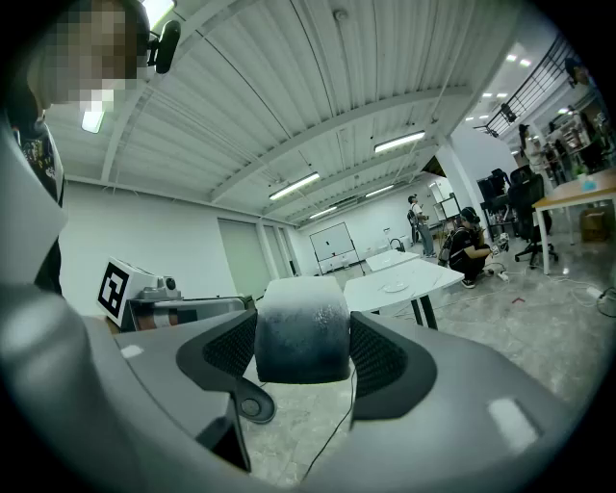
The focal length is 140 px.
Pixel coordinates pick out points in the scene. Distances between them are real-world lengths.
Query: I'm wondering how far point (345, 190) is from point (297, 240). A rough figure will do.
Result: The estimated distance from point (345, 190) to point (297, 240) is 2.5 metres.
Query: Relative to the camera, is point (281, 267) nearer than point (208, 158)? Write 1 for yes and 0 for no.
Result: 0
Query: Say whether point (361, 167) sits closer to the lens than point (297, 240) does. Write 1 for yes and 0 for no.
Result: 1
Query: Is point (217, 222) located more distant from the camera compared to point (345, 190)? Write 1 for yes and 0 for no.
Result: 0
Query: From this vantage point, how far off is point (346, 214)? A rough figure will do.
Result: The scene depth at point (346, 214) is 5.2 metres.
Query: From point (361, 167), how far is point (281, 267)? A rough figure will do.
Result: The real-world distance between point (361, 167) and point (281, 267) is approximately 3.8 metres.
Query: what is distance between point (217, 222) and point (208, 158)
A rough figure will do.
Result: The direct distance between point (217, 222) and point (208, 158) works out to 1.5 metres.
